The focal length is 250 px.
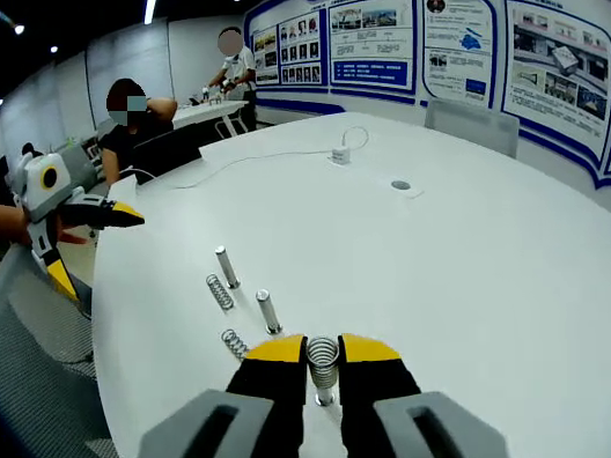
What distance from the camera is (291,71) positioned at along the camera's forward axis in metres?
3.094

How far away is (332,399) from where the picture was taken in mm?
168

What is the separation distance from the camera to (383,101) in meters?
2.182

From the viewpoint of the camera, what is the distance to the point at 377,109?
90.30 inches

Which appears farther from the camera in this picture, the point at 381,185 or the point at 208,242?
the point at 381,185

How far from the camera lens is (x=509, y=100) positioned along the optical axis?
116.1cm

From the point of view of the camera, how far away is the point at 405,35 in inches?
61.82

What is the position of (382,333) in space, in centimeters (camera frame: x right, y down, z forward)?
(7.5, 10.6, 21.9)

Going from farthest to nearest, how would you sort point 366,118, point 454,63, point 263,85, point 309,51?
point 263,85 → point 309,51 → point 454,63 → point 366,118

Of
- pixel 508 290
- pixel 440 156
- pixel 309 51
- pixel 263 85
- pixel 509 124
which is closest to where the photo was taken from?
pixel 508 290

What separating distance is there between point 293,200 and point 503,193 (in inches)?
18.90

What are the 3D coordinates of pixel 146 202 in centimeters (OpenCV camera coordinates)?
(-38.8, -5.9, 49.9)

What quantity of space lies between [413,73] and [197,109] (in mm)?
2241

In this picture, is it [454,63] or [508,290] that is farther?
[454,63]

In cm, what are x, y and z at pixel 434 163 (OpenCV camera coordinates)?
(33.8, -17.2, 56.1)

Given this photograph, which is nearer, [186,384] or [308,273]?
[186,384]

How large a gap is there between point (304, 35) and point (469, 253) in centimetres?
345.0

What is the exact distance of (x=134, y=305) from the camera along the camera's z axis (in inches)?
10.18

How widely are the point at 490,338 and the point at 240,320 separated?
0.274m

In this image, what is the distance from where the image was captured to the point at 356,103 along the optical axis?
2483mm

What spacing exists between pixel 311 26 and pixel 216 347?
3.461 m

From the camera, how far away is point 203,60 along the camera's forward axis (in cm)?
349.0

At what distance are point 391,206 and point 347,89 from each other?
2631 mm
